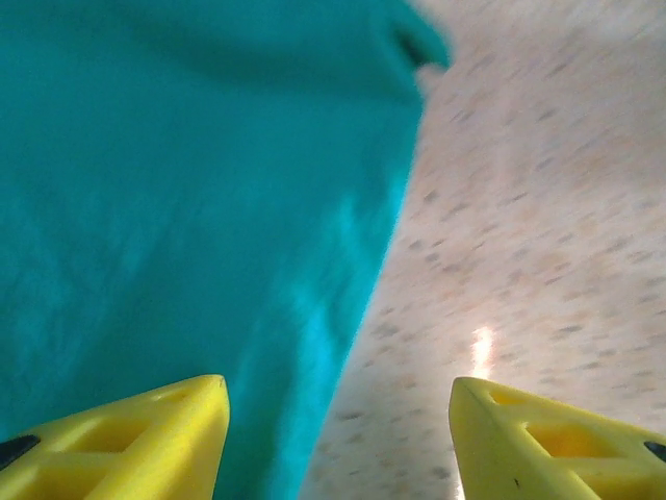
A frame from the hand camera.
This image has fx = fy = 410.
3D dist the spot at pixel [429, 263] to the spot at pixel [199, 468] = 8.4 cm
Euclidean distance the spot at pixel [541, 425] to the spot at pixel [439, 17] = 15.0 cm
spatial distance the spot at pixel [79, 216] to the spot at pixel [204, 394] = 7.3 cm
